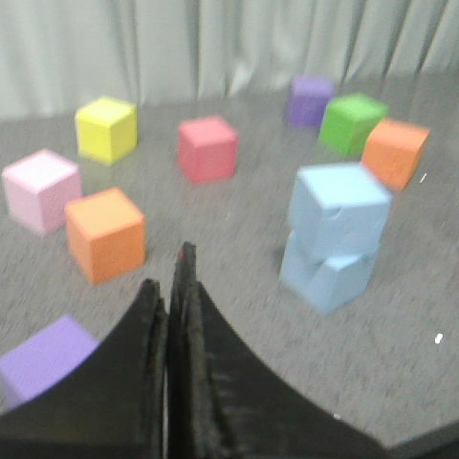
Operator: What's the red foam cube at (207, 139)'s width? Round it.
Robot: Best guess: 8 centimetres.
Operator: Checking: how far is the purple cube at (43, 360) from my camera right now? Round it.
Robot: Estimated at 33 centimetres.
Operator: What's the distance between the orange foam cube at (104, 224) and the purple cube at (43, 360)? Round it.
Robot: ~16 centimetres
Operator: Which of these is closer to the viewer: the orange foam cube at (104, 224) or the red foam cube at (207, 139)?
Robot: The orange foam cube is nearer the lens.
